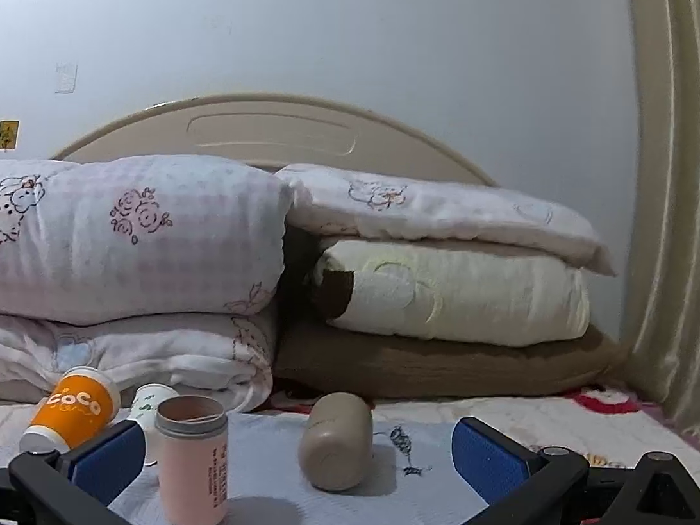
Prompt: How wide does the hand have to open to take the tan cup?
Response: 7.1 centimetres

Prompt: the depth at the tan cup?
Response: 45.1 centimetres

